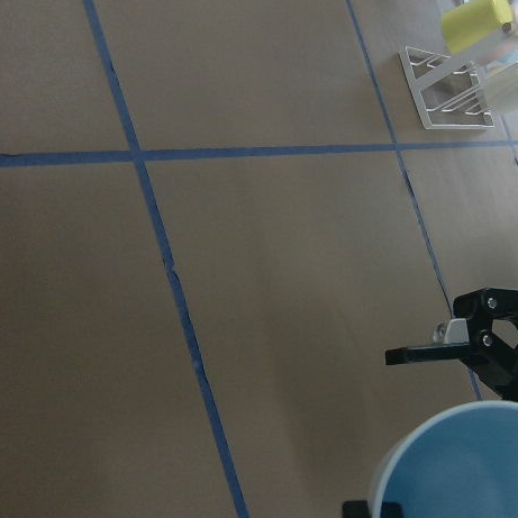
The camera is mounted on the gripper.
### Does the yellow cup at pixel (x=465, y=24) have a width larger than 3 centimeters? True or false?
True

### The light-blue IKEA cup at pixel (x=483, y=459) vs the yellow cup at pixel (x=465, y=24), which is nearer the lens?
light-blue IKEA cup

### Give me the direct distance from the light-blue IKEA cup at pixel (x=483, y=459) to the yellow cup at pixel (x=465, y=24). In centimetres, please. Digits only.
67.5

